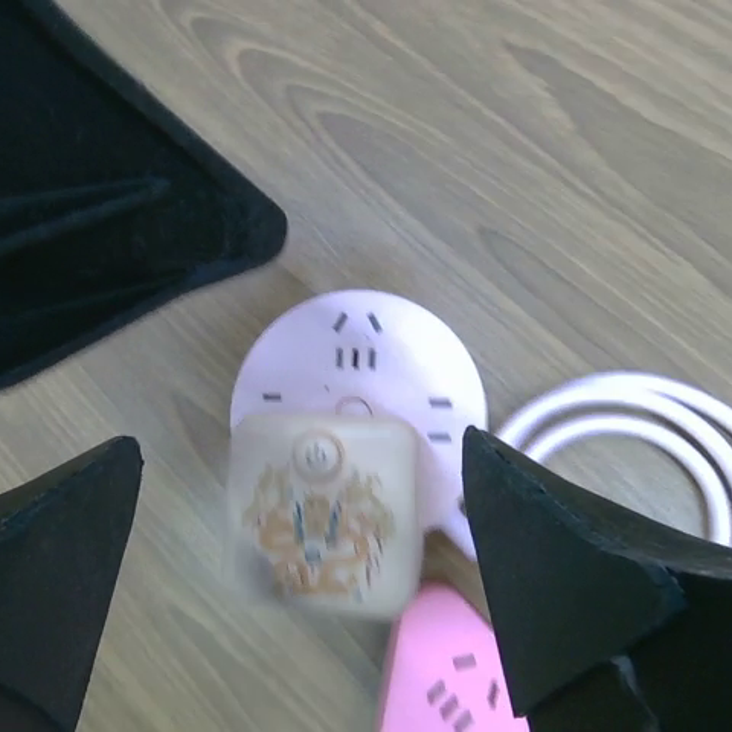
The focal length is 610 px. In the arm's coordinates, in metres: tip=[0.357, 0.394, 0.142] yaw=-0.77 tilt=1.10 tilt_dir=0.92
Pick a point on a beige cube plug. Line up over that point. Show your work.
Beige cube plug: pixel (325, 529)
Where the gripper would land: (321, 455)
Gap right in the image ≈ 0.000 m
Gap up in the image ≈ -0.021 m
Image right, in the arm's axes = (cos(yaw), sin(yaw)) = (cos(-0.77), sin(-0.77)) = (0.718, -0.696)
Image up, in the arm's axes = (-sin(yaw), cos(yaw)) = (0.696, 0.718)
Move = gap right · image right + gap up · image up = 0.000 · (0.718, -0.696) + (-0.021) · (0.696, 0.718) = (-0.015, -0.015) m
Goal = tip + move = (0.357, 0.394) + (-0.015, -0.015) = (0.342, 0.379) m
Length of the move = √((-0.015)² + (-0.015)²) = 0.021 m
Lined up to begin with (within 0.02 m)? 0.021 ≥ 0.02, so no
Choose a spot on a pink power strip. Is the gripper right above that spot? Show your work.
Pink power strip: pixel (444, 685)
Where the gripper would land: (321, 455)
Gap right in the image ≈ 0.029 m
Gap up in the image ≈ -0.075 m
Image right, in the arm's axes = (cos(yaw), sin(yaw)) = (cos(-0.77), sin(-0.77)) = (0.718, -0.696)
Image up, in the arm's axes = (-sin(yaw), cos(yaw)) = (0.696, 0.718)
Move = gap right · image right + gap up · image up = 0.029 · (0.718, -0.696) + (-0.075) · (0.696, 0.718) = (-0.031, -0.074) m
Goal = tip + move = (0.357, 0.394) + (-0.031, -0.074) = (0.326, 0.320) m
Length of the move = √((-0.031)² + (-0.074)²) = 0.080 m
Lined up (within 0.02 m)? 0.080 ≥ 0.02, so no
